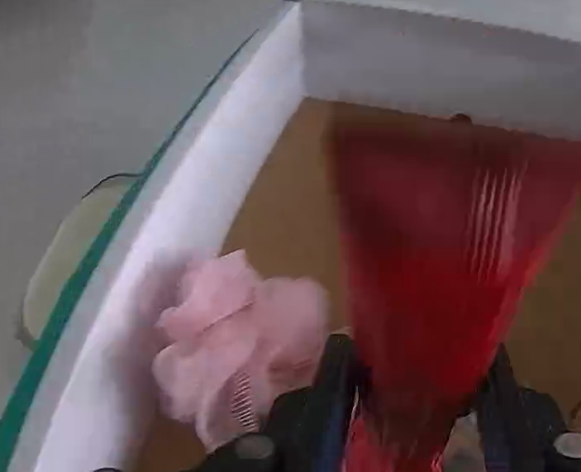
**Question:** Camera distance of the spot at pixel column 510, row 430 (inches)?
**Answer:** 3.1

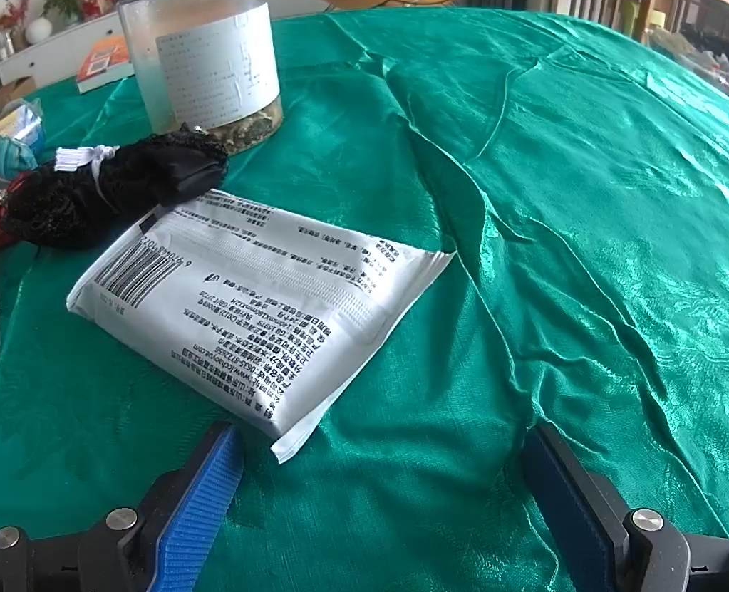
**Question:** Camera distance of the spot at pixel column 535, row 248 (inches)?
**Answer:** 6.6

